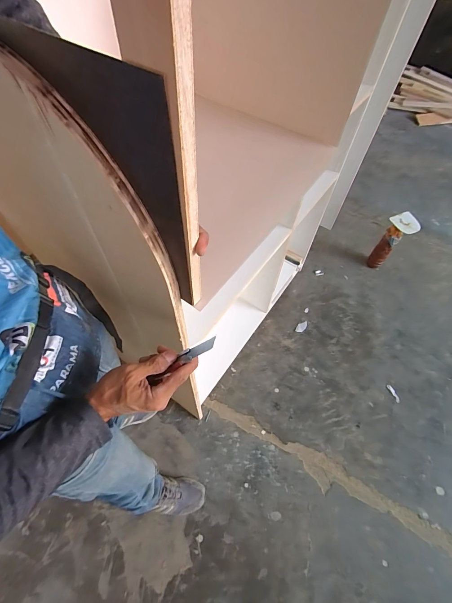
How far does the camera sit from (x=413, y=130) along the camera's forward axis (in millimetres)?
2193

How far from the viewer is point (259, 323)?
1347 millimetres

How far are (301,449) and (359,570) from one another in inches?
15.05

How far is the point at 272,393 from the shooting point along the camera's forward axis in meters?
1.231

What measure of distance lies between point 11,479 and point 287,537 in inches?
39.84

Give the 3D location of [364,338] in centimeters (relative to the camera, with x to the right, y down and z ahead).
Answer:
(65.6, 17.6, 136.3)

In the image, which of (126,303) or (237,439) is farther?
(237,439)

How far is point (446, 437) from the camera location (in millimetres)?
1145

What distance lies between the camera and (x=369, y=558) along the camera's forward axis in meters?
0.956

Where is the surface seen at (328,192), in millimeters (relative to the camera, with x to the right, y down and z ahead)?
(405, -430, 1137)

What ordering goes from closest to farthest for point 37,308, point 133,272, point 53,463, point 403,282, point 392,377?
point 53,463 < point 37,308 < point 133,272 < point 392,377 < point 403,282

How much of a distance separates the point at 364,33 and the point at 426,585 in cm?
153.2

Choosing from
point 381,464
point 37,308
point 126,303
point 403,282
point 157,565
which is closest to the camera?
point 37,308

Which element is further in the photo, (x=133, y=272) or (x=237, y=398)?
(x=237, y=398)

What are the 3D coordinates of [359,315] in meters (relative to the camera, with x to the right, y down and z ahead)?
(0.663, 0.070, 1.425)

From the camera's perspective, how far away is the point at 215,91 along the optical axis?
2.539ft

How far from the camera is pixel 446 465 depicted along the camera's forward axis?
1092mm

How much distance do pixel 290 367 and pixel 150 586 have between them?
0.882 metres

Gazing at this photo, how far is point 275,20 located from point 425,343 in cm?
136.7

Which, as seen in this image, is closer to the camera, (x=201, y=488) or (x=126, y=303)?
(x=126, y=303)

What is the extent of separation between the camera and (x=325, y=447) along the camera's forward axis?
1130mm

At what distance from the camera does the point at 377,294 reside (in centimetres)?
148.8

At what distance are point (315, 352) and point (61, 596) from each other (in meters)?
1.212
